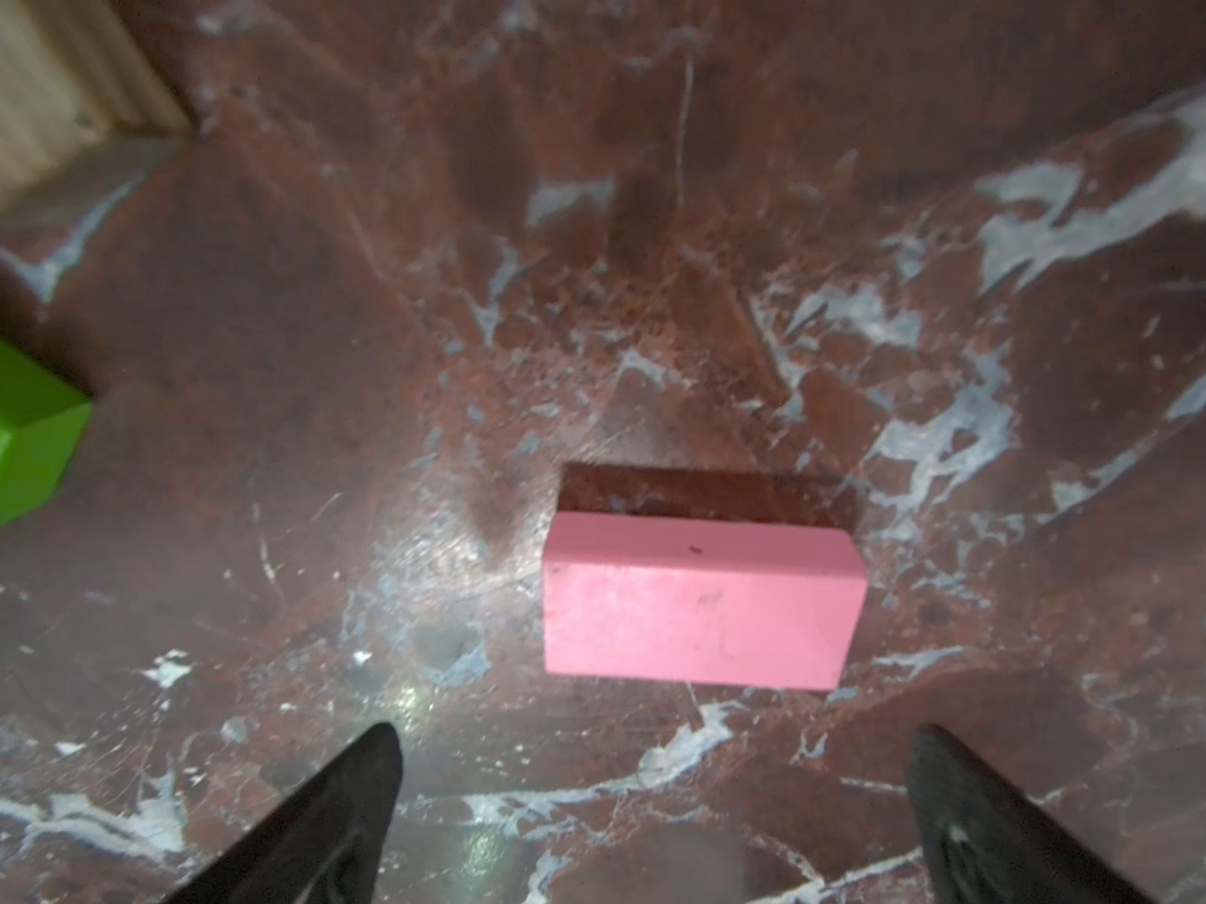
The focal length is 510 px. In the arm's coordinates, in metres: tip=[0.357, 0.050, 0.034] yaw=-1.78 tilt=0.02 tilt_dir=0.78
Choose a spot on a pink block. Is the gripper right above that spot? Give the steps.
Pink block: at (671, 597)
Where the gripper would land: (657, 682)
Gap right in the image ≈ 0.002 m
Gap up in the image ≈ 0.022 m
Image right, in the arm's axes = (cos(yaw), sin(yaw)) = (cos(-1.78), sin(-1.78)) = (-0.208, -0.978)
Image up, in the arm's axes = (-sin(yaw), cos(yaw)) = (0.978, -0.208)
Move = gap right × image right + gap up × image up = 0.002 × (-0.208, -0.978) + 0.022 × (0.978, -0.208) = (0.021, -0.007) m
Goal = tip + move = (0.357, 0.050) + (0.021, -0.007) = (0.378, 0.043) m
Distance to move = √(0.021² + (-0.007)²) = 0.022 m
Lined up (within 0.02 m)? 0.022 ≥ 0.02, so no
